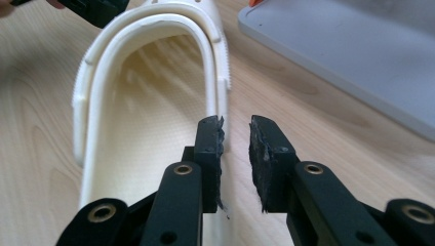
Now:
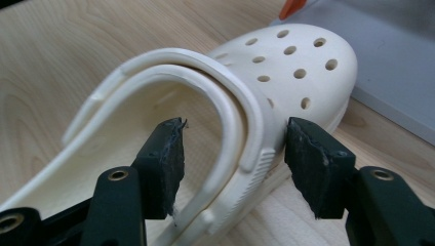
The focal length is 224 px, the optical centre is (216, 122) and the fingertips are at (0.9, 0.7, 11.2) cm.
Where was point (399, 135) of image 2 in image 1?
[345, 100]
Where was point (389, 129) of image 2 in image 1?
[337, 96]
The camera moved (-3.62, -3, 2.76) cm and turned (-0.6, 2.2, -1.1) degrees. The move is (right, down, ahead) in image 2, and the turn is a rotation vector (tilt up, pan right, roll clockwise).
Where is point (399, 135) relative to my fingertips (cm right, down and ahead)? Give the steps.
In image 1: (345, 100)
Lens distortion: small
With the camera's turn undone = (345, 100) rotated by (0.6, -2.2, 1.1) degrees = (334, 100)
Parallax in x = 334 - 399 = -65 px
Pixels from centre = 334 - 216 = 118 px
Depth = (focal length · move right - pixels from centre · move ahead) / parallax = (224 · (-3.62) - 118 · 2.76) / (-65) = (-810.88 - 325.68) / (-65) = -1136.56 / (-65) = 17.5 cm
Right of the camera = (x - centre x) · depth / focal length = (399 - 216) · 17.5 / 224 = 14.3 cm
Down from the camera = (y - centre y) · depth / focal length = (135 - 122) · 17.5 / 224 = 1.0 cm
From the fingertips = (right, down, depth) - fingertips = (14.3, 1.0, 17.5) - (0.9, 0.7, 11.2) = (13.4, 0.3, 6.3) cm
Is that point where the fingertips would close? no
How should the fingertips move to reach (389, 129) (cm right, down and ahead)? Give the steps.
In image 1: (337, 96)
Lens distortion: small
With the camera's turn undone = (337, 96) rotated by (0.6, -2.2, 1.1) degrees = (327, 96)
Parallax in x = 327 - 389 = -62 px
Pixels from centre = 327 - 216 = 111 px
Depth = (focal length · move right - pixels from centre · move ahead) / parallax = (224 · (-3.62) - 111 · 2.76) / (-62) = (-810.88 - 306.36) / (-62) = -1117.24 / (-62) = 18.0 cm
Right of the camera = (x - centre x) · depth / focal length = (389 - 216) · 18.0 / 224 = 13.9 cm
Down from the camera = (y - centre y) · depth / focal length = (129 - 122) · 18.0 / 224 = 0.6 cm
From the fingertips = (right, down, depth) - fingertips = (13.9, 0.6, 18.0) - (0.9, 0.7, 11.2) = (13.0, -0.1, 6.8) cm
Is that point where the fingertips would close? no
